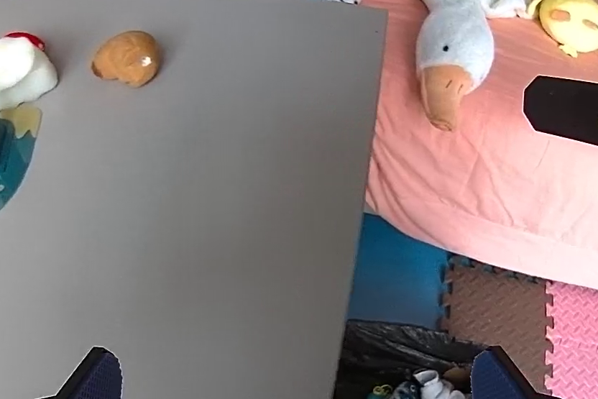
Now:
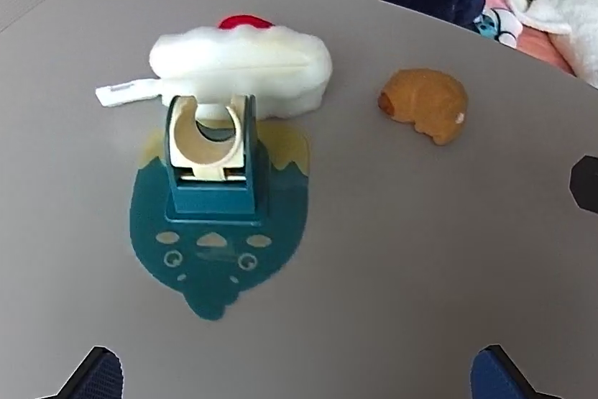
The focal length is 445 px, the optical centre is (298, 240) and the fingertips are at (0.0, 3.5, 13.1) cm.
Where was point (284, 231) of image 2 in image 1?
[13, 178]
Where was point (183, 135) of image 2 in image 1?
out of view
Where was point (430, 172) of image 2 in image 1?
[124, 110]
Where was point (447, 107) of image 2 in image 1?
[129, 56]
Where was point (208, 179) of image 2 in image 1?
out of view
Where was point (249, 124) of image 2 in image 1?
out of view
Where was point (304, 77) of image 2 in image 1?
[17, 69]
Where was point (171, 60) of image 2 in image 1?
out of view
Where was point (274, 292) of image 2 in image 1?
[3, 219]
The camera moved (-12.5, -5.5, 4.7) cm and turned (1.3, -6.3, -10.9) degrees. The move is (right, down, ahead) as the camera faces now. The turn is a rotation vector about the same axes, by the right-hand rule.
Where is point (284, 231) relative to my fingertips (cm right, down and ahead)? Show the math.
Same point in image 1: (13, 178)
Lens distortion: too large to triangulate
Estimated depth ~ 18.7 cm
Right of the camera = (x - centre x) * depth / focal length = (284 - 298) * 18.7 / 445 = -0.6 cm
Down from the camera = (y - centre y) * depth / focal length = (231 - 240) * 18.7 / 445 = -0.4 cm
From the fingertips = (right, down, depth) - fingertips = (-0.6, -0.4, 18.7) - (0.0, 3.5, 13.1) = (-0.6, -3.9, 5.6) cm
Would the fingertips close on that exact spot? no
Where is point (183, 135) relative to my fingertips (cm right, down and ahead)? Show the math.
Same point in image 1: out of view, so can't triangulate
Estimated depth ~ 15.4 cm
Right of the camera ~ -4.2 cm
Down from the camera ~ -3.8 cm
From the fingertips = (right, down, depth) - fingertips = (-4.2, -3.8, 15.4) - (0.0, 3.5, 13.1) = (-4.2, -7.3, 2.3) cm
Would the fingertips close on that exact spot? no
